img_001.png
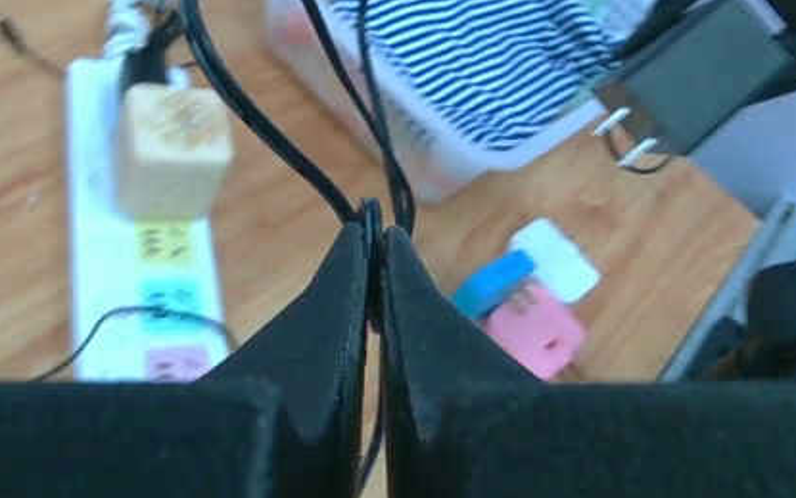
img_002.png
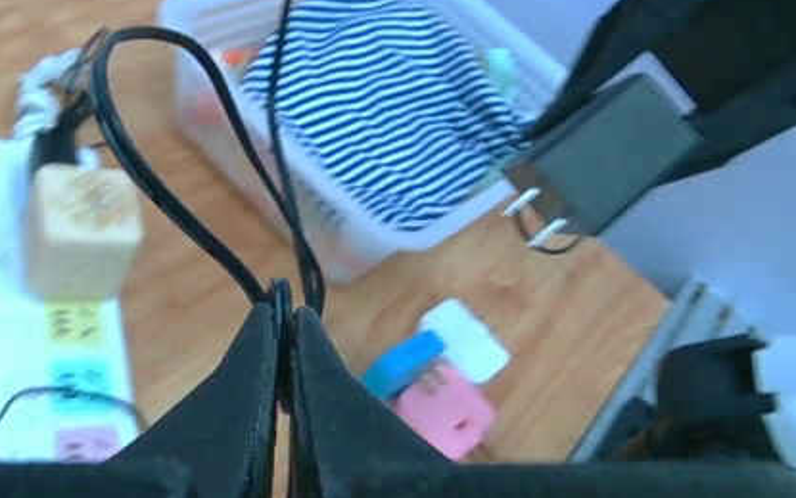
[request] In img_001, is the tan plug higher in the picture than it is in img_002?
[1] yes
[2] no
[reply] 1
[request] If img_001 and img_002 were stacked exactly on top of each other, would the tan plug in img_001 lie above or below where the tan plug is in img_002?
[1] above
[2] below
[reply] 1
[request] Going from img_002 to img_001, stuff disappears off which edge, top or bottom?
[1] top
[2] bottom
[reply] 1
